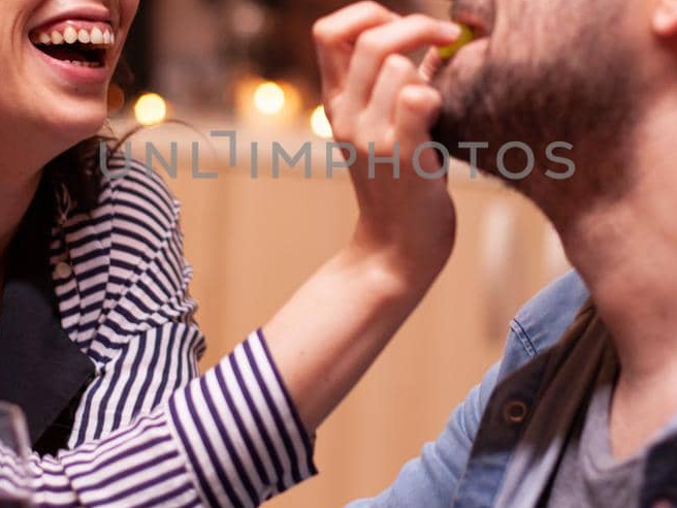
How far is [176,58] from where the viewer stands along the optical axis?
3.95m

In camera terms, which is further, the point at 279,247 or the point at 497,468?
the point at 279,247

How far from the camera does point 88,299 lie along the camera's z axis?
1.46 meters

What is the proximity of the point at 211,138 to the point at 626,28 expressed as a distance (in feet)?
7.97

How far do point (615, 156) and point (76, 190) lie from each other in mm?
680

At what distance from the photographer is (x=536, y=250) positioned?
10.5ft

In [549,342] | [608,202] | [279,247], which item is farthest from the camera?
[279,247]

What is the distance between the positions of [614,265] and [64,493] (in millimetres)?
403

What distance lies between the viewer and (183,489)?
1.07 metres

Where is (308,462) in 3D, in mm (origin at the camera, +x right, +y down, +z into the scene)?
(-21, 143, 1097)

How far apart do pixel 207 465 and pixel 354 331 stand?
5.2 inches

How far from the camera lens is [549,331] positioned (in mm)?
1263

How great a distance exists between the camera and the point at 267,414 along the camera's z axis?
3.49 feet

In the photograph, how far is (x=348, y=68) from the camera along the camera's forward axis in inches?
45.3

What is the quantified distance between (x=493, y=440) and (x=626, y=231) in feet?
0.71

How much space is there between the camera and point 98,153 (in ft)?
5.30

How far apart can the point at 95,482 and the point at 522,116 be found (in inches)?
15.0

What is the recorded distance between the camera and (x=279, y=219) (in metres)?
3.33

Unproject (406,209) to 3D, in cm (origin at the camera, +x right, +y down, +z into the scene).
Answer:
(5, -3, 108)

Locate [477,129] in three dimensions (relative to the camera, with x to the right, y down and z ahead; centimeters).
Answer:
(10, -9, 108)

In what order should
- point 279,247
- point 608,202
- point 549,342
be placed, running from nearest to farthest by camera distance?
1. point 608,202
2. point 549,342
3. point 279,247

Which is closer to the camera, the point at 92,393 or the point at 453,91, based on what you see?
the point at 453,91
